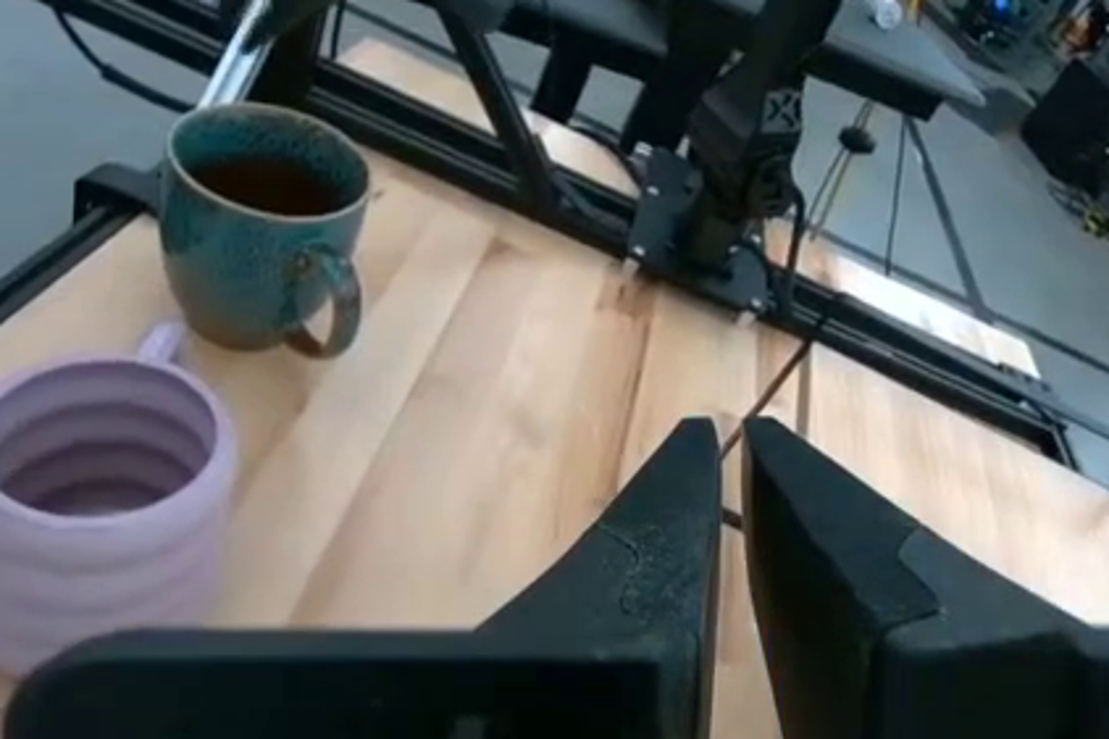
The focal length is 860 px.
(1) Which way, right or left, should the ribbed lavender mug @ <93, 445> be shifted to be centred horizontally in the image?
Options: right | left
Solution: right
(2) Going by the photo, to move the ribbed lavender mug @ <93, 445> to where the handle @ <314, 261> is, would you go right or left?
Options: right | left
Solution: right
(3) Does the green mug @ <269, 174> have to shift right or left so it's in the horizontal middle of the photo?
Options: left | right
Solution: right
